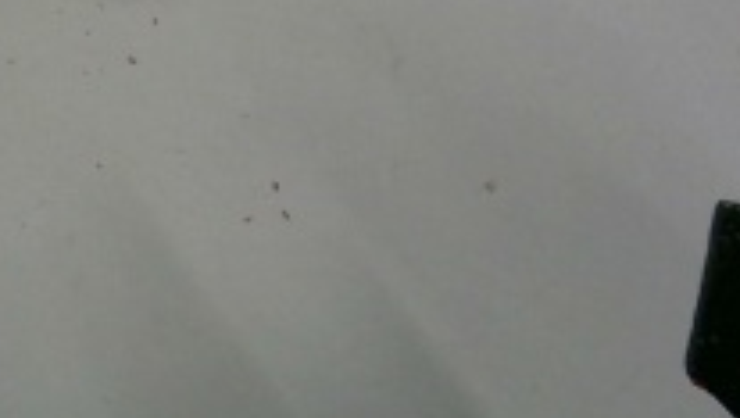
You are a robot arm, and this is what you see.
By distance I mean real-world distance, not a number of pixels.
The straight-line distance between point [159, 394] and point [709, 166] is 5.0 in.
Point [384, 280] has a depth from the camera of 5.8 in.
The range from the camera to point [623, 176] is 6.8 in.
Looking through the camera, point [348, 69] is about 6.5 in away.
